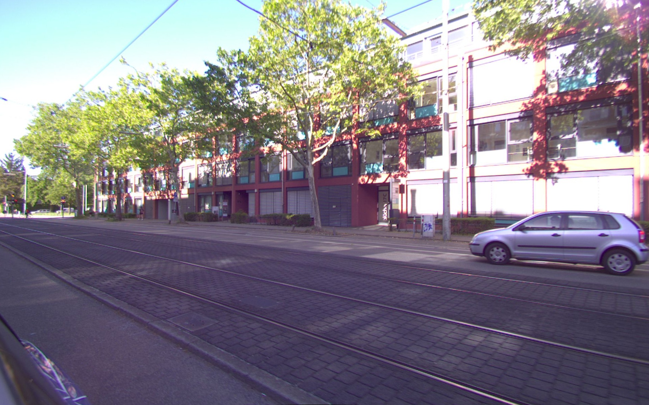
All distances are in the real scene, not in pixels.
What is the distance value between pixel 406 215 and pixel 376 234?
3.42 meters

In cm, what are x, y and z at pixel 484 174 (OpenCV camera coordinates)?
(902, -144, 1846)

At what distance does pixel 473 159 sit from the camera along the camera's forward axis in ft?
63.4

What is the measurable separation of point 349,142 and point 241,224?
12572 mm

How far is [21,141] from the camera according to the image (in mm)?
52642

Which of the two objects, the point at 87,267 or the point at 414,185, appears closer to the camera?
the point at 87,267

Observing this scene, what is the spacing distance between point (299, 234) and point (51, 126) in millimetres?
46694

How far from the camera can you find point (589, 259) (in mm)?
7812

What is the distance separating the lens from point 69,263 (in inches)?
337

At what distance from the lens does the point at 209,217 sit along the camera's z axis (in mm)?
34337

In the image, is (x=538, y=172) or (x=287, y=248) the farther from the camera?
(x=538, y=172)

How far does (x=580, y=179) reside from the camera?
15.8 meters

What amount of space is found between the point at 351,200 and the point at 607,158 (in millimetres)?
14150

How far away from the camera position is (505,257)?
874cm

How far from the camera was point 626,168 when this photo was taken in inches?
581

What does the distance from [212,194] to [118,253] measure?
26633mm

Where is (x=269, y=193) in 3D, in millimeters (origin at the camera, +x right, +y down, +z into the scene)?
(-4503, -647, 30591)

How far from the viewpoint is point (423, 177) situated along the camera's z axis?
20754mm

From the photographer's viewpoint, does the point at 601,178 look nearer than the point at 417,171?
Yes

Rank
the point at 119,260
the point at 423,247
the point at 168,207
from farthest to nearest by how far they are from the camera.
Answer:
the point at 168,207, the point at 423,247, the point at 119,260

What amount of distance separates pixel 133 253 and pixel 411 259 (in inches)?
335

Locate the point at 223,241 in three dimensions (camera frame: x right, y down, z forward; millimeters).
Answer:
(-4426, 1808, 15605)

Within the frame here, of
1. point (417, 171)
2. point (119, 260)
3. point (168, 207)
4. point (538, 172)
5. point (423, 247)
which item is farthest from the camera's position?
point (168, 207)
